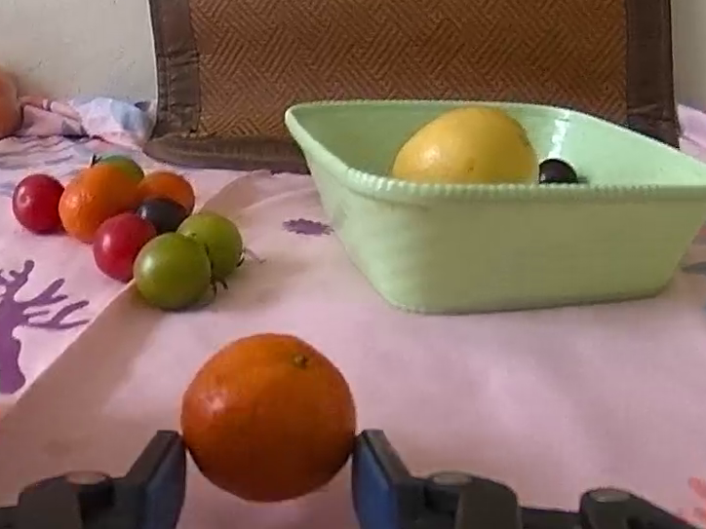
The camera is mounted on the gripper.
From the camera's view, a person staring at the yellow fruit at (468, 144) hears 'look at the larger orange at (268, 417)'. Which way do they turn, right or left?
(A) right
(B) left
(B) left
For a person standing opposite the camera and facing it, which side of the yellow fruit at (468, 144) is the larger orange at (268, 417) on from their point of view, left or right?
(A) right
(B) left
(A) right
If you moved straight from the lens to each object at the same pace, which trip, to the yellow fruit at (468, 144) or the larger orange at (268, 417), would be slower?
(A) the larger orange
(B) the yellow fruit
(B) the yellow fruit
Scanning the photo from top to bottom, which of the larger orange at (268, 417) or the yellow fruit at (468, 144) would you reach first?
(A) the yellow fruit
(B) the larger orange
(A) the yellow fruit
